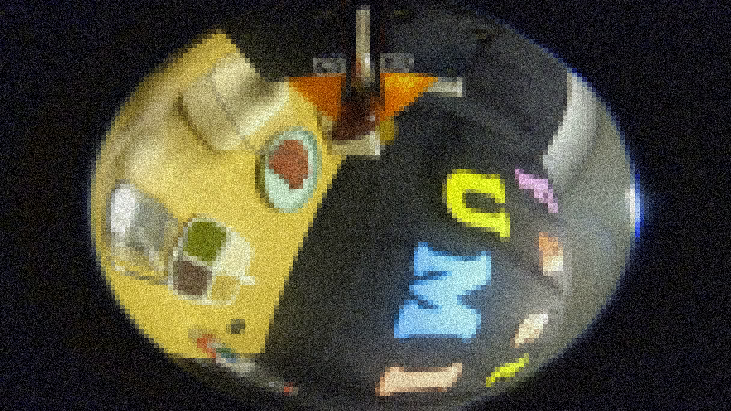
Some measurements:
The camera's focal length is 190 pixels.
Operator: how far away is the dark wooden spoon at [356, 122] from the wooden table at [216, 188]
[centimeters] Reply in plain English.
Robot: Straight-line distance, the wooden table at [216, 188] to the dark wooden spoon at [356, 122]: 26 cm.
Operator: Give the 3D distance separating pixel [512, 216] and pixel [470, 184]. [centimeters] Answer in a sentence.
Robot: The direct distance between pixel [512, 216] and pixel [470, 184] works out to 25 cm.
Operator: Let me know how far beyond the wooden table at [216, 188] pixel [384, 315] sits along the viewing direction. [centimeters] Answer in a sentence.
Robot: From the camera, pixel [384, 315] is more distant than the wooden table at [216, 188] by 20 cm.
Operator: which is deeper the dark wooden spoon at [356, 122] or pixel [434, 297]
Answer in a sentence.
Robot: Seen from the camera, of the dark wooden spoon at [356, 122] and pixel [434, 297] the further one is pixel [434, 297].
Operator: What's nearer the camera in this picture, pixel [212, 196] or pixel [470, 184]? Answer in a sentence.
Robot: For pixel [212, 196] versus pixel [470, 184], closer to the camera is pixel [212, 196].
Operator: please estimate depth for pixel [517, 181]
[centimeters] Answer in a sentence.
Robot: Judging by eye, pixel [517, 181] is 66 cm from the camera.
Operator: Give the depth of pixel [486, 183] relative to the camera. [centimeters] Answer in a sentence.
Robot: Seen from the camera, pixel [486, 183] lies at a depth of 66 cm.
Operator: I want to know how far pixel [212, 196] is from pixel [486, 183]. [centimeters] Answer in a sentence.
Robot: Pixel [212, 196] and pixel [486, 183] are 88 cm apart.
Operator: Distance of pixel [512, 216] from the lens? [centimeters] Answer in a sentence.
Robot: The distance from the camera to pixel [512, 216] is 58 cm.
